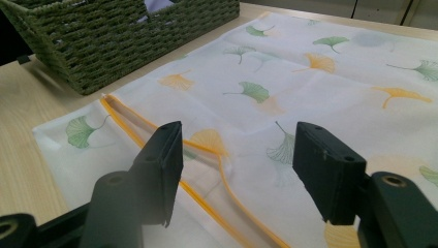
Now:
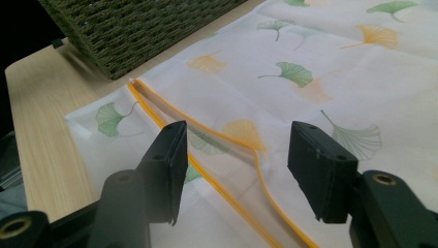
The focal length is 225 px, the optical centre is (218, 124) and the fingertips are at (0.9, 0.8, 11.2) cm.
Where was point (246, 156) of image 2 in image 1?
[211, 161]
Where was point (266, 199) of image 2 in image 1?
[229, 198]
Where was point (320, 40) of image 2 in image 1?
[276, 65]
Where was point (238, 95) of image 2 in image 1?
[204, 109]
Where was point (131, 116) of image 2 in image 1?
[103, 128]
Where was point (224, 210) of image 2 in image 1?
[191, 207]
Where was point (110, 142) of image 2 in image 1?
[80, 153]
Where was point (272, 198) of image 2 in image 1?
[235, 197]
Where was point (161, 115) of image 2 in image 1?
[133, 127]
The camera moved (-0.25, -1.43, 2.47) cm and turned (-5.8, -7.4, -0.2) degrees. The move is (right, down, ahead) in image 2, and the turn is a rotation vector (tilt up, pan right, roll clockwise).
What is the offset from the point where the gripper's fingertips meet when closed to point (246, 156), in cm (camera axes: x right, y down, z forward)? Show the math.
Match in image 1: (211, 161)
Lens distortion: small
Corrected for the turn = (211, 161) rotated by (5.8, 7.4, 0.2) degrees = (240, 138)
Parallax in y = 138 − 156 = -18 px
Pixels from centre = 138 − 124 = 14 px
Depth = (focal length × move down − pixels from centre × move ahead) / parallax = (225 × (-1.43) − 14 × 2.47) / (-18) = (-321.75 − 34.58) / (-18) = -356.33 / (-18) = 19.8 cm
Right of the camera = (x − centre x) × depth / focal length = (246 − 218) × 19.8 / 225 = 2.5 cm
Down from the camera = (y − centre y) × depth / focal length = (156 − 124) × 19.8 / 225 = 2.8 cm
Offset = (right, down, depth) − fingertips = (2.5, 2.8, 19.8) − (0.9, 0.8, 11.2) = (1.6, 2.0, 8.6) cm
Between the fingers? no
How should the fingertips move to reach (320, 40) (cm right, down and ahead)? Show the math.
Match in image 1: (276, 65)
Lens distortion: small
Corrected for the turn = (276, 65) rotated by (5.8, 7.4, 0.2) degrees = (311, 37)
Parallax in x = 311 − 320 = -9 px, too small to triangulate
Depth ≈ 29.0 cm
Right of the camera ≈ 13.4 cm
Down from the camera ≈ -10.9 cm
Offset = (right, down, depth) − fingertips = (13.4, -10.9, 29.0) − (0.9, 0.8, 11.2) = (12.5, -11.7, 17.8) cm
Between the fingers? no
